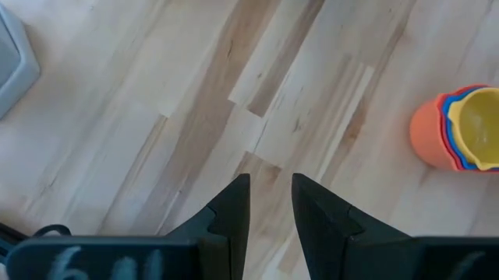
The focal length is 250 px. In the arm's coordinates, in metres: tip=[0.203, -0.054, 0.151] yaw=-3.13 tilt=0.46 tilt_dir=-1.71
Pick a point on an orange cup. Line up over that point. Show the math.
Orange cup: pixel (426, 140)
Where the gripper would land: (250, 175)
Gap right in the picture ≈ 0.179 m
Gap up in the picture ≈ 0.036 m
Picture right, in the arm's axes = (cos(yaw), sin(yaw)) = (cos(-3.13), sin(-3.13)) = (-1.000, -0.012)
Picture up, in the arm's axes = (-sin(yaw), cos(yaw)) = (0.012, -1.000)
Move = gap right × picture right + gap up × picture up = 0.179 × (-1.000, -0.012) + 0.036 × (0.012, -1.000) = (-0.179, -0.038) m
Goal = tip + move = (0.203, -0.054) + (-0.179, -0.038) = (0.024, -0.092) m
Length of the move = √((-0.179)² + (-0.038)²) = 0.183 m
Already lined up (within 0.02 m)? 0.183 ≥ 0.02, so no
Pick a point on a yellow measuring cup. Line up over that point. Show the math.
Yellow measuring cup: pixel (473, 112)
Where the gripper would land: (250, 175)
Gap right in the picture ≈ 0.225 m
Gap up in the picture ≈ 0.064 m
Picture right, in the arm's axes = (cos(yaw), sin(yaw)) = (cos(-3.13), sin(-3.13)) = (-1.000, -0.012)
Picture up, in the arm's axes = (-sin(yaw), cos(yaw)) = (0.012, -1.000)
Move = gap right × picture right + gap up × picture up = 0.225 × (-1.000, -0.012) + 0.064 × (0.012, -1.000) = (-0.224, -0.067) m
Goal = tip + move = (0.203, -0.054) + (-0.224, -0.067) = (-0.021, -0.121) m
Length of the move = √((-0.224)² + (-0.067)²) = 0.234 m
Already lined up (within 0.02 m)? 0.234 ≥ 0.02, so no
